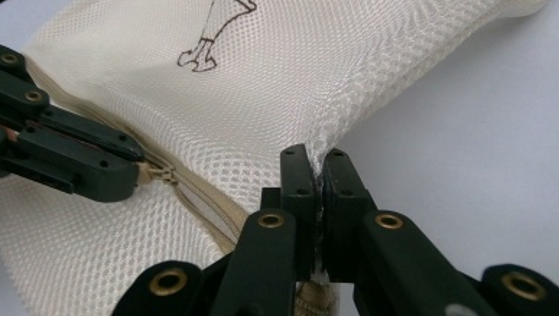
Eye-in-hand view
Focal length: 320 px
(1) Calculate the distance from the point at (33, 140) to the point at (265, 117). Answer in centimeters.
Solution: Roughly 11.8 centimeters in a straight line.
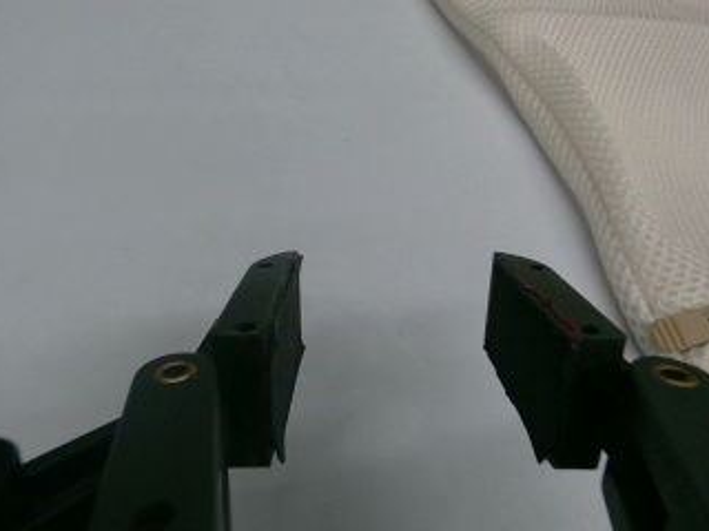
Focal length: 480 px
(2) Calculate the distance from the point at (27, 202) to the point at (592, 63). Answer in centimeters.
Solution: Roughly 24.5 centimeters in a straight line.
